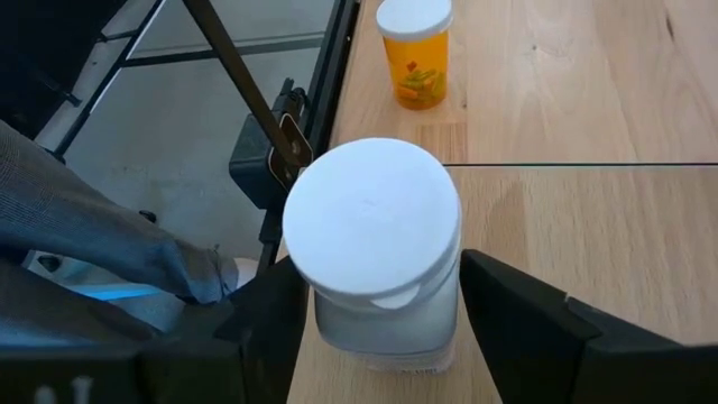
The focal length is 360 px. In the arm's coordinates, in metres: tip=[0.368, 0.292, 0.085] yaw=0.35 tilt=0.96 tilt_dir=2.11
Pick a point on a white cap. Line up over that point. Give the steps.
White cap: pixel (370, 253)
Where the gripper would land: (393, 262)
Offset right in the picture ≈ 0.002 m
Offset up in the picture ≈ -0.015 m, after correcting for the viewing angle (in raw pixels, the point is above the landing spot)
Picture right, in the arm's axes = (cos(yaw), sin(yaw)) = (cos(0.35), sin(0.35)) = (0.939, 0.343)
Picture up, in the arm's axes = (-sin(yaw), cos(yaw)) = (-0.343, 0.939)
Move = offset right × picture right + offset up × picture up = 0.002 × (0.939, 0.343) + (-0.015) × (-0.343, 0.939) = (0.007, -0.013) m
New position = tip + move = (0.368, 0.292) + (0.007, -0.013) = (0.375, 0.279) m
Length of the move = √(0.007² + (-0.013)²) = 0.015 m
Already lined up (within 0.02 m)? 0.015 < 0.02, so yes
